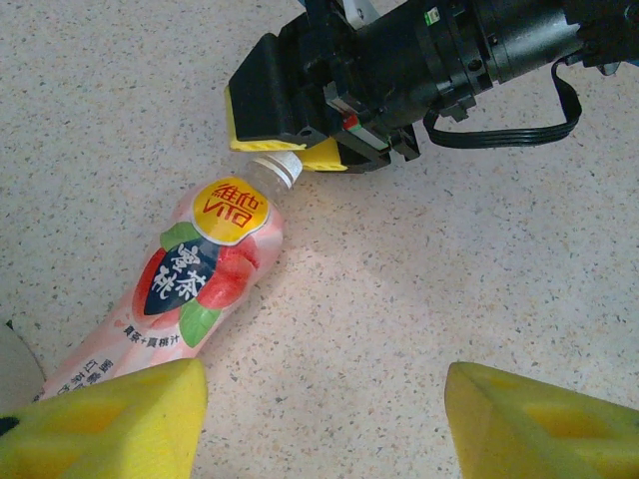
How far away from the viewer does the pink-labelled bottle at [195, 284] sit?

About 203 mm from the camera.

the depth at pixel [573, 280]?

About 275 mm.

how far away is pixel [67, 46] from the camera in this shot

About 330 mm from the camera.

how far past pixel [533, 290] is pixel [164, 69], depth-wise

Around 54 mm deeper.

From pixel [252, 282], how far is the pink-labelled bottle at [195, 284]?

roughly 35 mm

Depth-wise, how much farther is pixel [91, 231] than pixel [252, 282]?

I'd say 50 mm.

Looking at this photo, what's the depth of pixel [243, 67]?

It's about 211 mm away.

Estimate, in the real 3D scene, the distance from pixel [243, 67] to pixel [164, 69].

Roughly 153 mm in a straight line.

